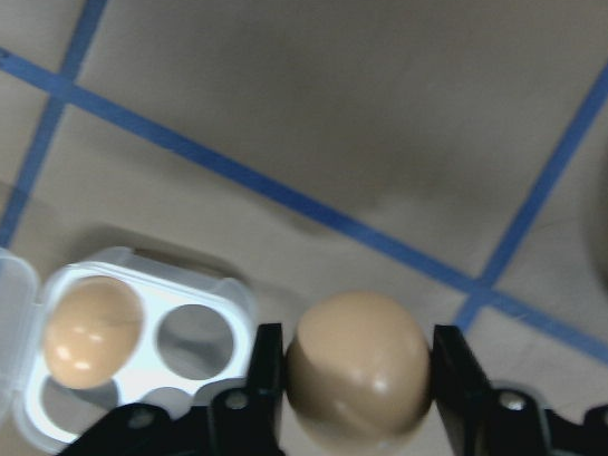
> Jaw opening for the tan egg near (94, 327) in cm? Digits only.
3.7
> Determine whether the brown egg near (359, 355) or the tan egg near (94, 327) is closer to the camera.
brown egg
